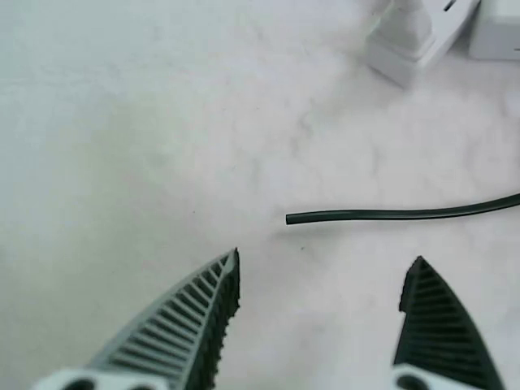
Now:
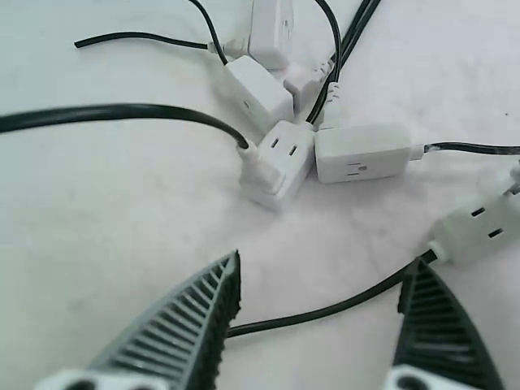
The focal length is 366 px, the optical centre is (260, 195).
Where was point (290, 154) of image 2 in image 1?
[445, 10]
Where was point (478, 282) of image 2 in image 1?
out of view
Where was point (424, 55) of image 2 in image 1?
out of view
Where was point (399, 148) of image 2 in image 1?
out of view
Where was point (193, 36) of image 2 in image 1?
out of view
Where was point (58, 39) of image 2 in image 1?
out of view
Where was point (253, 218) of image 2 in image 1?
[371, 91]
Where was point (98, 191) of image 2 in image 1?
[185, 36]
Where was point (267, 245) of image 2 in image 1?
[385, 127]
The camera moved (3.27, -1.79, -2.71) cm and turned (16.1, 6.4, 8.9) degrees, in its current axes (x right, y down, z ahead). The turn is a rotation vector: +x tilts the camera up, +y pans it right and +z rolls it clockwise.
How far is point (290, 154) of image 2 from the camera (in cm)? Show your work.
Same point in image 1: (445, 10)
Lens distortion: small
Without the rotation = (445, 10) rotated by (-16.1, -6.4, -8.9) degrees = (362, 111)
Parallax in x = 362 - 290 = 72 px
Pixels from centre = 362 - 260 = 102 px
Depth = (focal length × move right - pixels from centre × move ahead) / parallax = (366 × 3.27 - 102 × (-2.71)) / 72 = (1196.82 - (-276.42)) / 72 = 1473.24 / 72 = 20.5 cm
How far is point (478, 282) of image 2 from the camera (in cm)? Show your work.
Same point in image 1: out of view, so can't triangulate
Estimated depth ≈ 17.8 cm
